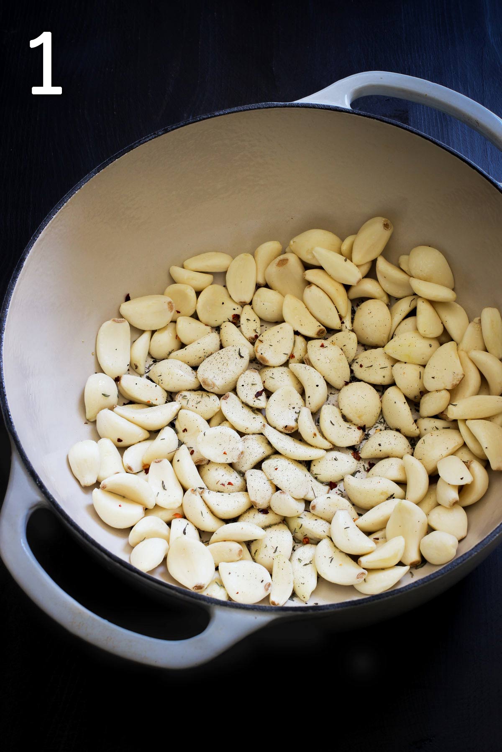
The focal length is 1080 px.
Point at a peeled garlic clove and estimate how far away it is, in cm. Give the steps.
Position in the image: (408, 529)
Opposite edges: (403, 499), (413, 565)
Size in pixels = √((413 − 403)² + (565 − 499)²) = 67 px
True size ≈ 3.1 cm
Depth = focal length × true size ÷ size in pixels = 1080 × 3.1 ÷ 67 = 50.0 cm
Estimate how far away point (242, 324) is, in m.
0.574
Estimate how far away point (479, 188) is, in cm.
52.4
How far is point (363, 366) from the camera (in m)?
0.560
